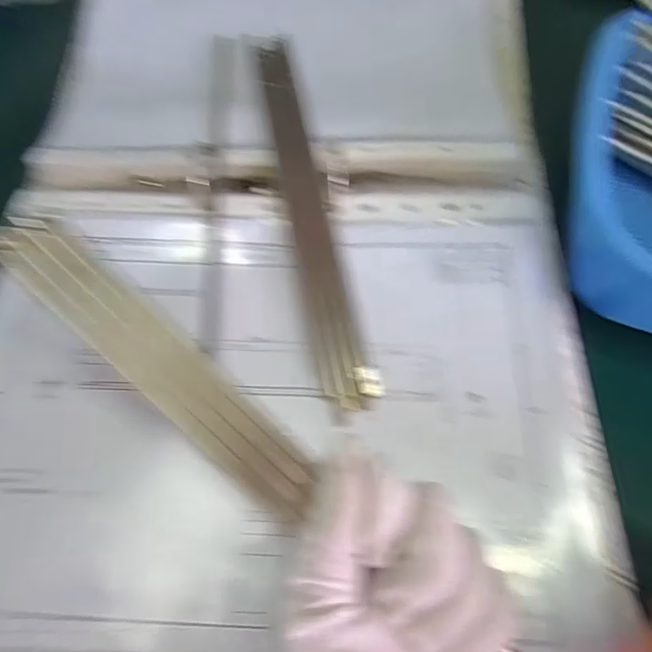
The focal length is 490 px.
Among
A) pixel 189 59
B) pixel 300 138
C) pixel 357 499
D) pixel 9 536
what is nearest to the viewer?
pixel 357 499

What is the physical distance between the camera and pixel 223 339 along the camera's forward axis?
0.831 ft

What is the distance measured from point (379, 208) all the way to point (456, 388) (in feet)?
0.377

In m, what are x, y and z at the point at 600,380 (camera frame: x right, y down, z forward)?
(0.175, 0.035, 0.314)

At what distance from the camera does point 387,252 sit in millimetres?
276

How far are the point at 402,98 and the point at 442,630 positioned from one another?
0.359 metres

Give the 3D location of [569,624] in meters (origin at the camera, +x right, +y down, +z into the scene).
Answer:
(0.095, 0.116, 0.192)

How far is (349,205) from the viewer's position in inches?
11.33

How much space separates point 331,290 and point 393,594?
15.1cm

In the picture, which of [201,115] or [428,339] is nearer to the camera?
[428,339]

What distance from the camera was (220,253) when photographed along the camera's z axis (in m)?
0.273

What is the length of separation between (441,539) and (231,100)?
29.8 cm

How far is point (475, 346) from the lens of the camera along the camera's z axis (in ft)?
0.823

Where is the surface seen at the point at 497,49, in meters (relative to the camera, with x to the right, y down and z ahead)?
(0.125, -0.203, 0.360)

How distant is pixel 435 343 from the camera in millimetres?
253

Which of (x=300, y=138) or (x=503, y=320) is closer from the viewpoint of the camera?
(x=503, y=320)

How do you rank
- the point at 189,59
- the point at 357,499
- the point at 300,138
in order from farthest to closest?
the point at 189,59
the point at 300,138
the point at 357,499

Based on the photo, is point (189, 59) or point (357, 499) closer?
point (357, 499)

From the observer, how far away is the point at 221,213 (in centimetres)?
28.8

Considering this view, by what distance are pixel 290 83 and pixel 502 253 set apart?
18.0cm

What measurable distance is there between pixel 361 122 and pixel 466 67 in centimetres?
8.7

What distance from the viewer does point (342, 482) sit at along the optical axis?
162mm

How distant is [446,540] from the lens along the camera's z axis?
0.167 m
